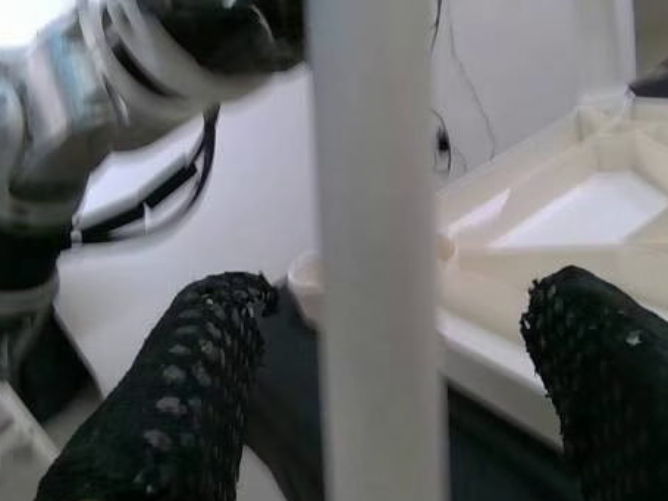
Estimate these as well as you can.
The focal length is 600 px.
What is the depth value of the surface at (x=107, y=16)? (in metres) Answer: 0.189 metres
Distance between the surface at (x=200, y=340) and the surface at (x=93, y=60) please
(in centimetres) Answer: 16.5 centimetres
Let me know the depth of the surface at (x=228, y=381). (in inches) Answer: 3.0 inches
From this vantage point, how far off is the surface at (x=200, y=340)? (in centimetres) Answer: 7.8 centimetres
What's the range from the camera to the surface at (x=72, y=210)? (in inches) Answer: 10.5 inches
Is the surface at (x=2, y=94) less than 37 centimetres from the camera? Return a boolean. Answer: True
